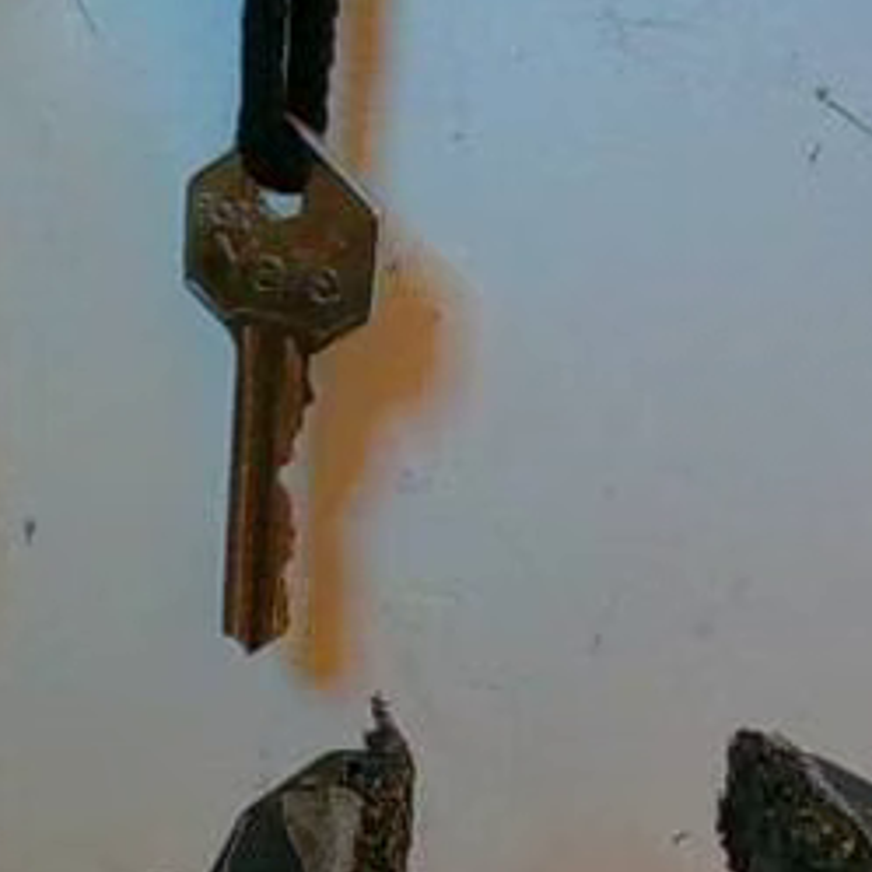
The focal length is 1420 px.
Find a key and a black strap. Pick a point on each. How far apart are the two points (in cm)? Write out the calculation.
Key: pixel (274, 264), depth ≈ 14.2 cm
Black strap: pixel (292, 12), depth ≈ 13.2 cm
Offset in the image plane ≈ 2.1 cm
Depth offset = 14.2 - 13.2 = 1.0 cm
Distance = sqrt(offset in the image plane^2 + depth offset^2) = sqrt(2.1^2 + 1.0^2) = 2.3 cm
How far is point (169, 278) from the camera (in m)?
0.147
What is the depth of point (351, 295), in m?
0.143
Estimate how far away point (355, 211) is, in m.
0.139
